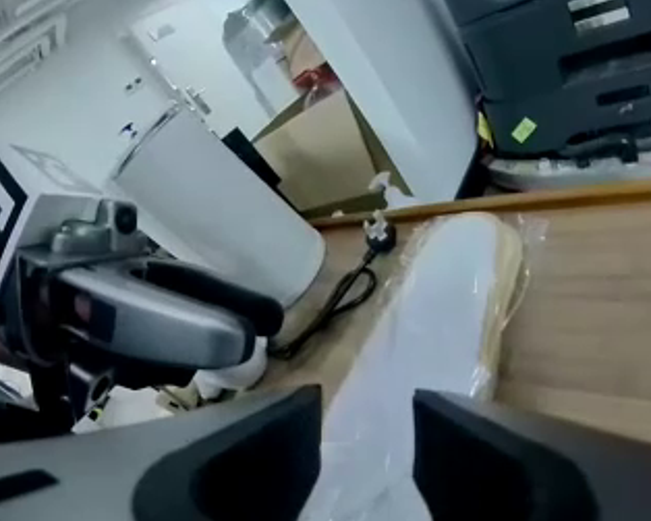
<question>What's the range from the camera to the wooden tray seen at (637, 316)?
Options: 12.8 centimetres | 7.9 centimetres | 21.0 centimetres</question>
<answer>12.8 centimetres</answer>
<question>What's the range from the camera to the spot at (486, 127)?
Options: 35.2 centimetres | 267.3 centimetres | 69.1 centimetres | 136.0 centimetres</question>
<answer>69.1 centimetres</answer>
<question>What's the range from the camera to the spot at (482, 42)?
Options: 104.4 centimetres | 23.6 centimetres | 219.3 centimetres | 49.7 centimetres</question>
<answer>49.7 centimetres</answer>
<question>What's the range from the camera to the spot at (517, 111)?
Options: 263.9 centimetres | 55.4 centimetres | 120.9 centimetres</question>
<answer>55.4 centimetres</answer>
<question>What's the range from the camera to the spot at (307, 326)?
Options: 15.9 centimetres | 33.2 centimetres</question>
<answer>33.2 centimetres</answer>
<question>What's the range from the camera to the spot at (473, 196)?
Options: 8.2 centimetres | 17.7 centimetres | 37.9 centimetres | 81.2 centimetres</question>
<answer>81.2 centimetres</answer>
